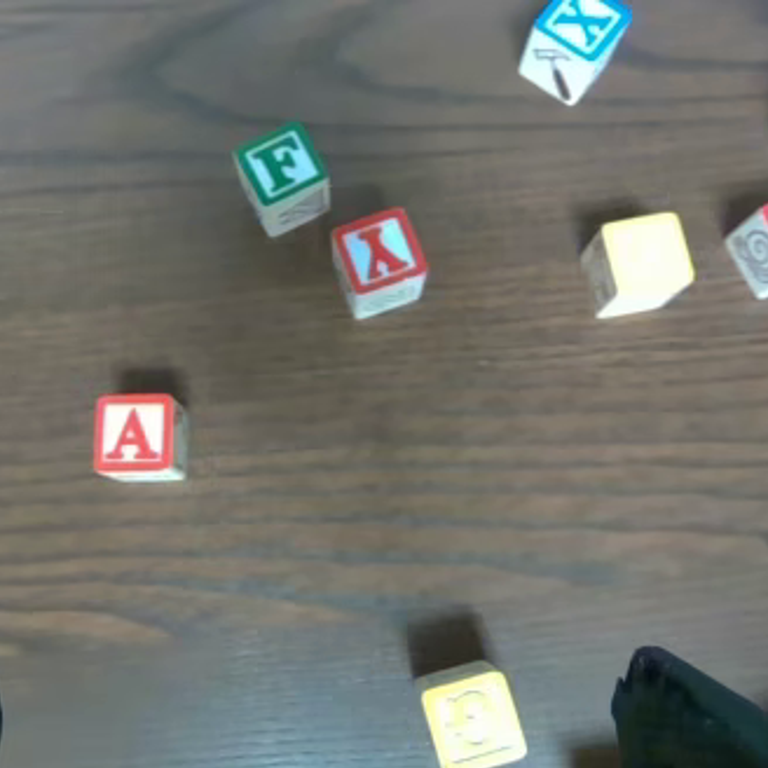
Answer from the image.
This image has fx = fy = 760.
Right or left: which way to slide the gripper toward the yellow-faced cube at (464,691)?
right

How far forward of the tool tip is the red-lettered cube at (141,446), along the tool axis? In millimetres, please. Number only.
184

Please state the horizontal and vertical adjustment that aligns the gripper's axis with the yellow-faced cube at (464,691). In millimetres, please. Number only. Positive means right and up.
(58, -130)

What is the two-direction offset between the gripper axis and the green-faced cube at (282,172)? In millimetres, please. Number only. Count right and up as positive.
(-7, 28)

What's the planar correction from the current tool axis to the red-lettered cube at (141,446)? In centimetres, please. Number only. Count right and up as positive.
(-6.0, -6.3)

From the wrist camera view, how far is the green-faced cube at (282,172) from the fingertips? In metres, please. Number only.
0.250

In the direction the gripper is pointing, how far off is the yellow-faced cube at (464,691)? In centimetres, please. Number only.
12.7

